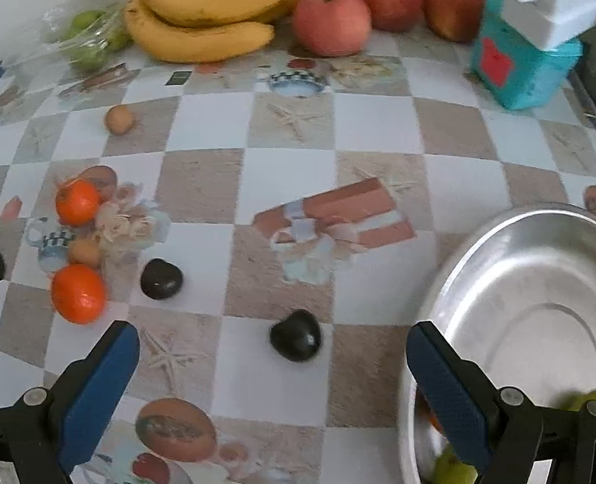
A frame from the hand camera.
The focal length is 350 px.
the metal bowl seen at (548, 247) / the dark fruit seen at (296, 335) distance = 0.185m
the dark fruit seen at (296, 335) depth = 0.179m
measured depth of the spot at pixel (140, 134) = 0.265m
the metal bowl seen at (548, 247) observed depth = 0.198m
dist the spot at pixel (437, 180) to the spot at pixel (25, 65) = 0.467m
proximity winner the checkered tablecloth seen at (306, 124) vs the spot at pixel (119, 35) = the checkered tablecloth seen at (306, 124)
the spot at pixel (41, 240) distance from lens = 0.234m
